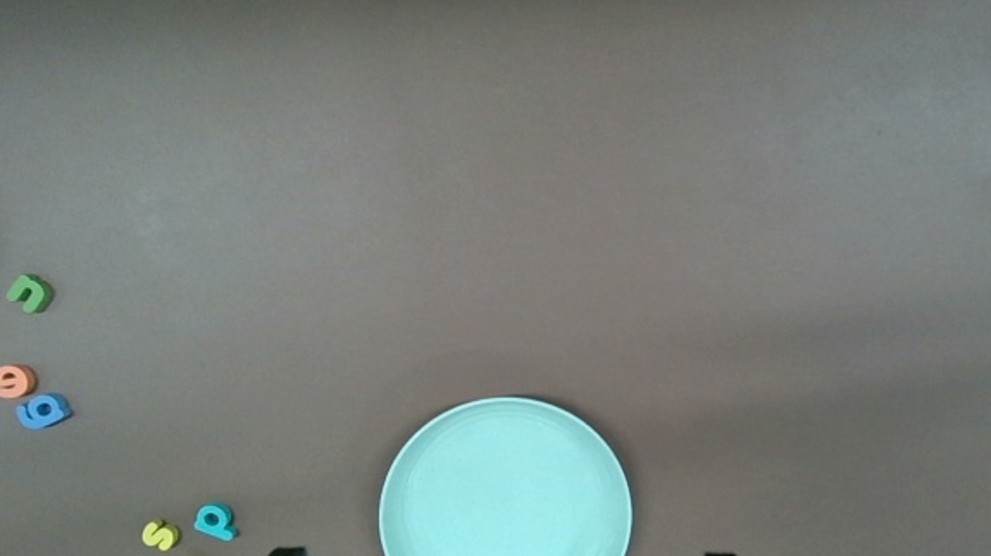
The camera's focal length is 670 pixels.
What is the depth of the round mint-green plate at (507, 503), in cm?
53.0
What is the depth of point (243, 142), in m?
0.51
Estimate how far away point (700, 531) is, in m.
0.56
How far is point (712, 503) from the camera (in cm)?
55.2
